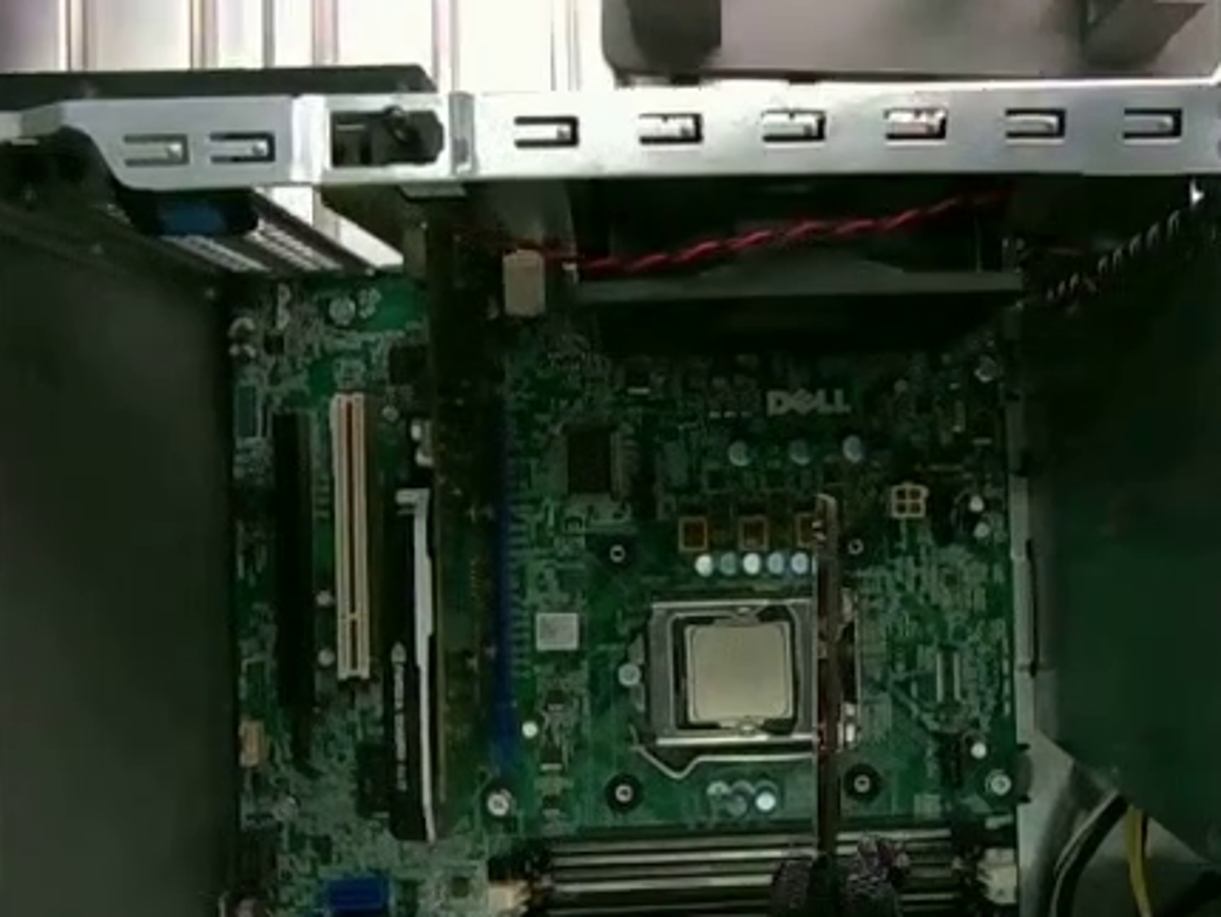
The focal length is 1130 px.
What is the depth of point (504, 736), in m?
0.345
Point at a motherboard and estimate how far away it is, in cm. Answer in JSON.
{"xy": [529, 580], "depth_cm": 35.5}
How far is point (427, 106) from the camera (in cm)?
20.0
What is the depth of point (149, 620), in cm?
30.6
